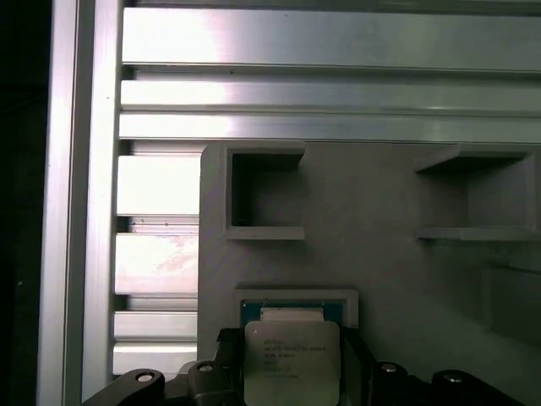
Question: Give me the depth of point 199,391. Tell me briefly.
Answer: Depth: 92 mm.

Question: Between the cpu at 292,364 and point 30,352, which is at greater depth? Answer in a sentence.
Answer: Point 30,352 lies farther out.

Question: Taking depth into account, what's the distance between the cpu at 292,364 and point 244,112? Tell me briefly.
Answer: Somewhere around 122 mm.

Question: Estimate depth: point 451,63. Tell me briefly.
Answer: 179 mm.

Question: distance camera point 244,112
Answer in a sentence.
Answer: Its depth is about 175 mm.

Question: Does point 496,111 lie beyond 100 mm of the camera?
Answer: yes

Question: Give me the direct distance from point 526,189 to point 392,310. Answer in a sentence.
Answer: That's roughly 79 mm.

